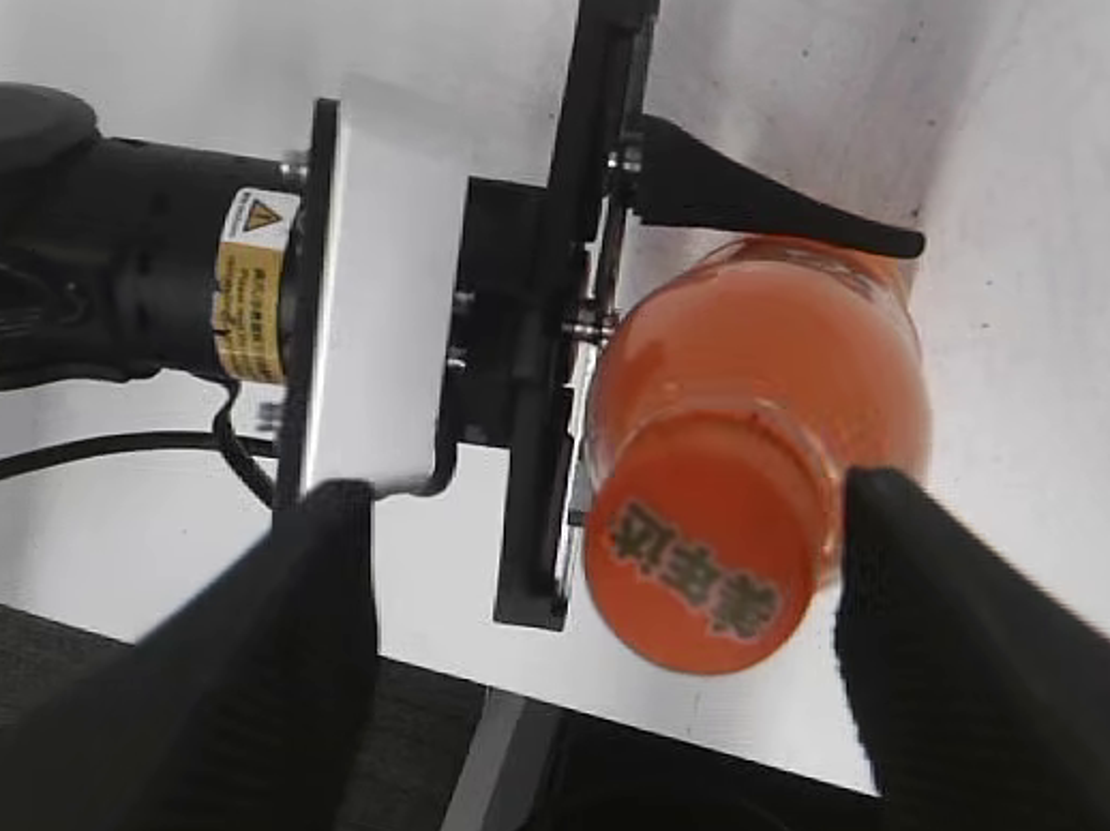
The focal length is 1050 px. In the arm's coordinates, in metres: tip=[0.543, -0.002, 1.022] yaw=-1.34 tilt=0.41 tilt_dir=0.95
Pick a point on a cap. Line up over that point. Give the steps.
Cap: pixel (706, 562)
Going straight down, the gripper lands at: (622, 540)
Gap right in the picture ≈ 0.010 m
Gap up in the picture ≈ -0.002 m
Picture right, in the arm's axes = (cos(yaw), sin(yaw)) = (cos(-1.34), sin(-1.34)) = (0.229, -0.973)
Picture up, in the arm's axes = (-sin(yaw), cos(yaw)) = (0.973, 0.229)
Move = gap right × picture right + gap up × picture up = 0.010 × (0.229, -0.973) + (-0.002) × (0.973, 0.229) = (0.000, -0.010) m
Goal = tip + move = (0.543, -0.002) + (0.000, -0.010) = (0.543, -0.012) m
Distance to move = √(0.000² + (-0.010)²) = 0.010 m
Lined up before moving (within 0.02 m)? 0.010 < 0.02, so yes
